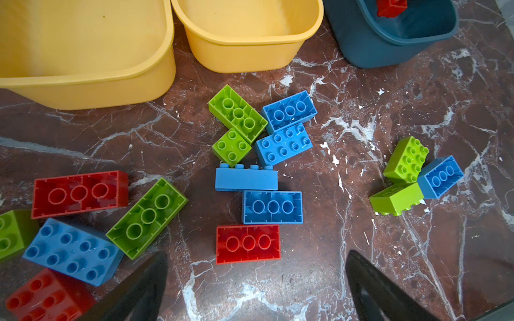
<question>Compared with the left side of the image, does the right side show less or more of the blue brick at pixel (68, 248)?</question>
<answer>Less.</answer>
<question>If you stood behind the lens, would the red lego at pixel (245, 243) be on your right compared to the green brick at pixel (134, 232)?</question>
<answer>Yes.</answer>
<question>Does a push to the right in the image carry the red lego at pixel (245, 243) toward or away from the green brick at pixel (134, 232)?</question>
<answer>Away from.</answer>
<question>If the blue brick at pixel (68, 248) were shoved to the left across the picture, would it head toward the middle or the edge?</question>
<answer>The edge.</answer>
